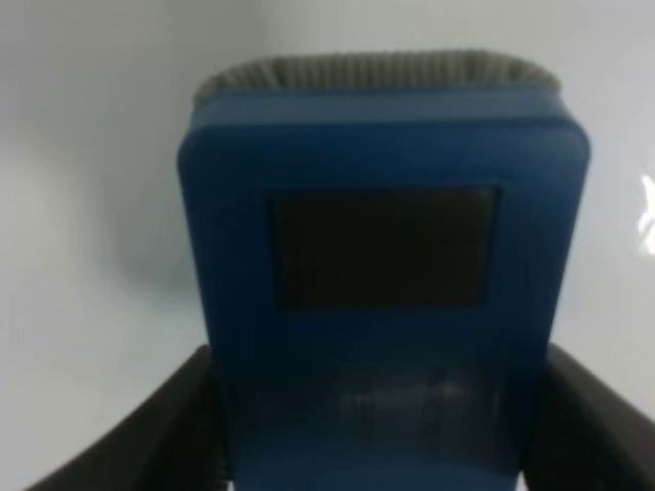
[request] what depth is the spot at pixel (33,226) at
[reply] 16.0 centimeters
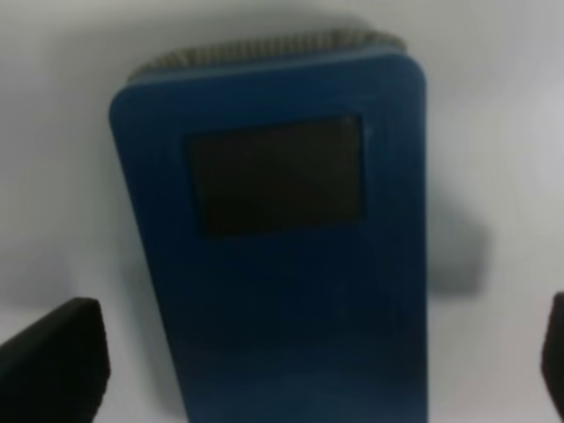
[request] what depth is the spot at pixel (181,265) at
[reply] 10.4 centimeters
